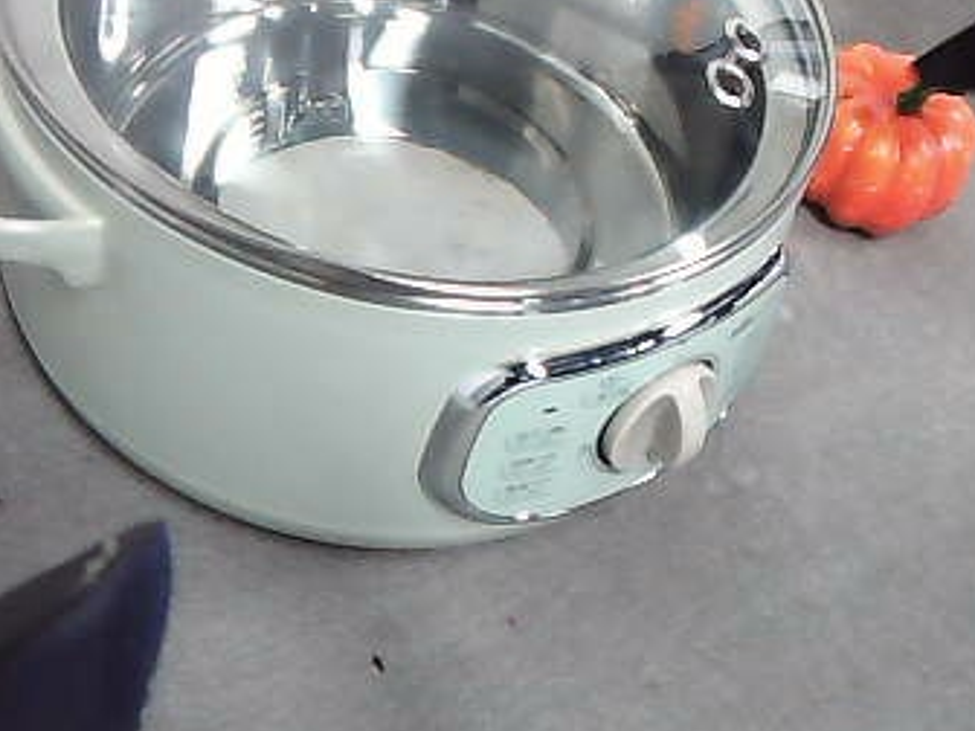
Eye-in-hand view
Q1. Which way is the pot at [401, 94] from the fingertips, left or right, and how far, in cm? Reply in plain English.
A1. Taken left-right from the claw, the pot at [401, 94] is located 8.4 centimetres to the left.

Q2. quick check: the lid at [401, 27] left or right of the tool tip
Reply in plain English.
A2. Compared with the jaws, the lid at [401, 27] is off to the left.

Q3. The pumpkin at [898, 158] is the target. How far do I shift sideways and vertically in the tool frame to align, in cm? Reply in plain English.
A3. To center the pumpkin at [898, 158] on the tool axis, the gripper moves 11.3 centimetres to the right and 6.4 centimetres down.

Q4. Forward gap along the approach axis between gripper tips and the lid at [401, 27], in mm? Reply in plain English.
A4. The remaining forward travel before the fingers are even with the lid at [401, 27] is 376 millimetres.

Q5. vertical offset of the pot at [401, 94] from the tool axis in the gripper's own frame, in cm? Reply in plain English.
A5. The up/down offset of the pot at [401, 94] from the tool axis, in the tool frame, is 3.4 centimetres down.

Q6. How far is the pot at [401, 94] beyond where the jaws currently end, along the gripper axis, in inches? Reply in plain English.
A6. The remaining forward travel before the fingers are even with the pot at [401, 94] is 15.2 inches.

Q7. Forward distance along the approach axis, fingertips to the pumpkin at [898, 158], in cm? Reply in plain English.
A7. The forward distance from the fingertips along the tool axis to the pumpkin at [898, 158] is 40.3 centimetres.

